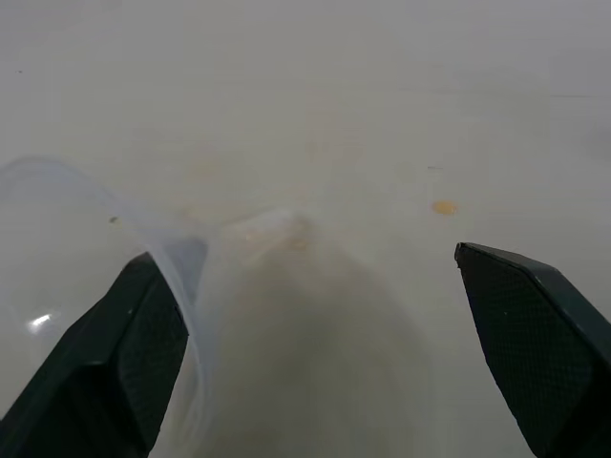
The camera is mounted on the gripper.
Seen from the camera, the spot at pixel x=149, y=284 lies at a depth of 2.7 in.
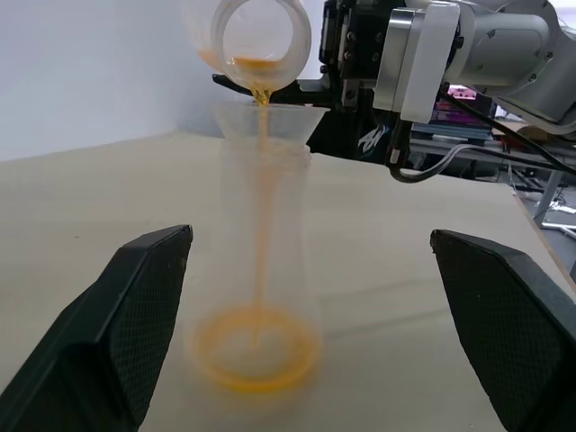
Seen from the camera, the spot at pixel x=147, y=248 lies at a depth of 2.9 in.
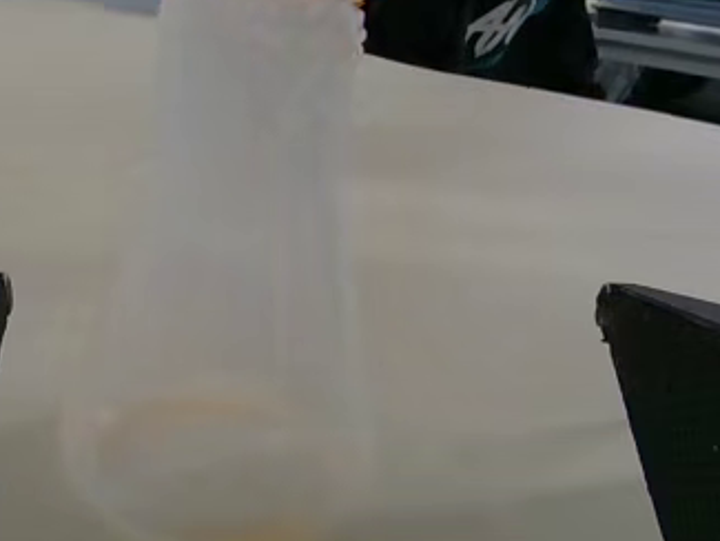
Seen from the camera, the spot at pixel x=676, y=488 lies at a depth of 3.5 in.
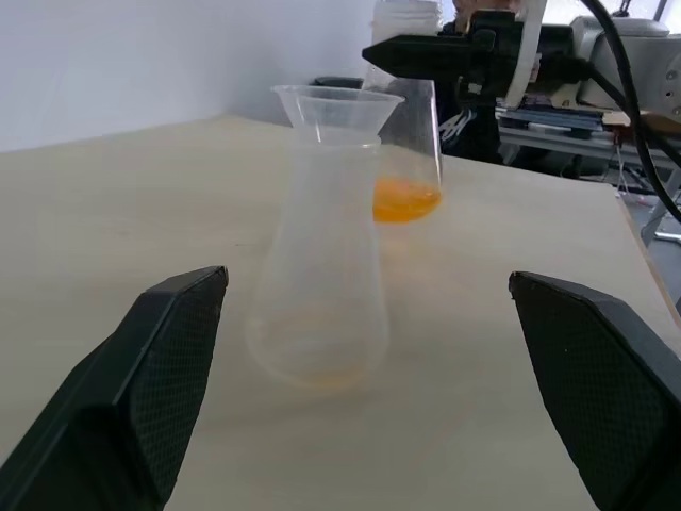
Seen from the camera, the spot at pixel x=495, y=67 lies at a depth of 10.4 in.
